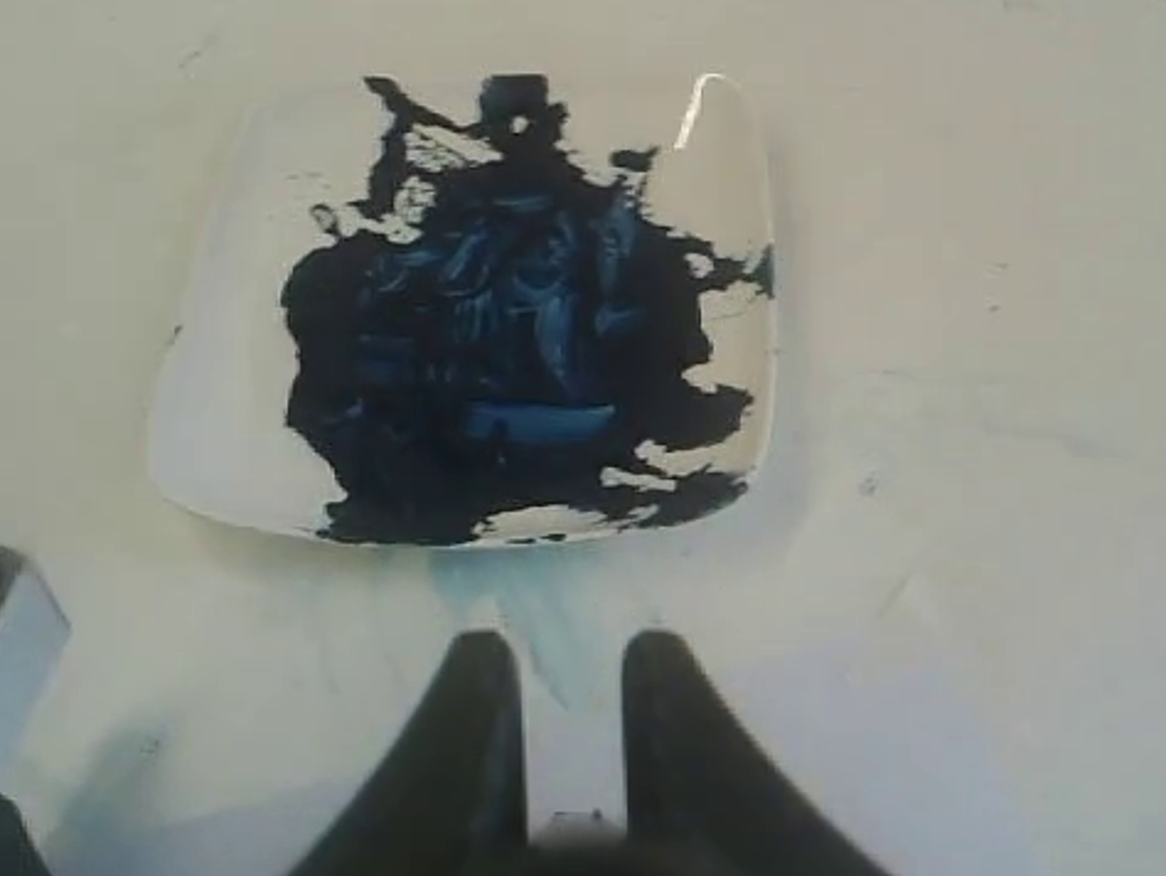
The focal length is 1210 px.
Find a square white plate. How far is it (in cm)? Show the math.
Position in the image: (480, 316)
Edges: (183, 314), (774, 307)
Size in pixels = sqrt((774 - 183)^2 + (314 - 307)^2) = 591 px
Physical size: about 24.3 cm
Distance = focal length * physical size / size in pixels = 1210 * 24.3 / 591 = 49.8 cm
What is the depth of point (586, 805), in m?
0.389
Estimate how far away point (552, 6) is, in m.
0.621
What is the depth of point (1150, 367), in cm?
47.0
